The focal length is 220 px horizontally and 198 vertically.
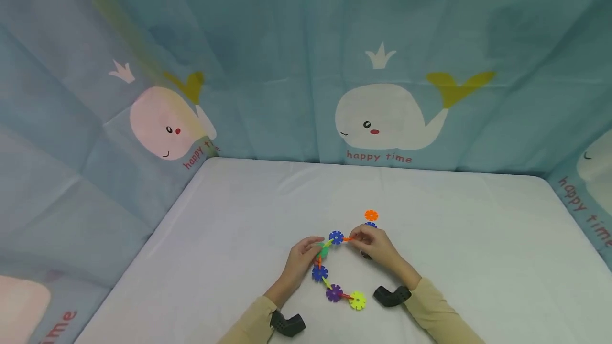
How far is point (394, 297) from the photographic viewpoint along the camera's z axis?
402mm

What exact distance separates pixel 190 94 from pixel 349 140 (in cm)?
42.5

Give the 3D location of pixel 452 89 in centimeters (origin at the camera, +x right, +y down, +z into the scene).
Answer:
(28.1, -18.4, 44.5)

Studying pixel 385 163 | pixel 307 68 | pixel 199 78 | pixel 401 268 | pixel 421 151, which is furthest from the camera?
pixel 385 163

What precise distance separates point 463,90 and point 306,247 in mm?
478

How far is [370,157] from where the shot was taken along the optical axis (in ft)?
2.14

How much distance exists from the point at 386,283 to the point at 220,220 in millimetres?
427

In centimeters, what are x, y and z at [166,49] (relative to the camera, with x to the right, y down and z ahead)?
(-30.7, -28.7, 46.8)

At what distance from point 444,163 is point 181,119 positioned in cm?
77.4

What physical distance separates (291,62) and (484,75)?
14.59 inches

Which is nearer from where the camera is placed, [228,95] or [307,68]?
[307,68]

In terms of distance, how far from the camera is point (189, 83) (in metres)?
0.52

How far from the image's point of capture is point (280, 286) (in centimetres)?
41.4

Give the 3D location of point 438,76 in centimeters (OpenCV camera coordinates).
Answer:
(24.4, -20.7, 43.0)

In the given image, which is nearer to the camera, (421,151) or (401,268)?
(401,268)

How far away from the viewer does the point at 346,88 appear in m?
0.49

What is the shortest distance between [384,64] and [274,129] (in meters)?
0.32

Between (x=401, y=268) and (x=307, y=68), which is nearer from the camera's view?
(x=401, y=268)

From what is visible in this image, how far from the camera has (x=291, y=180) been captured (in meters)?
0.68

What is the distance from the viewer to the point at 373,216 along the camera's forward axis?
55.6cm

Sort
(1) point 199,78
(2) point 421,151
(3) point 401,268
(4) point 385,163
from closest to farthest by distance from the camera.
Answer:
(3) point 401,268
(1) point 199,78
(2) point 421,151
(4) point 385,163

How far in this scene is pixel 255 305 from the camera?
0.39 metres

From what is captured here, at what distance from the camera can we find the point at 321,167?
2.338 feet
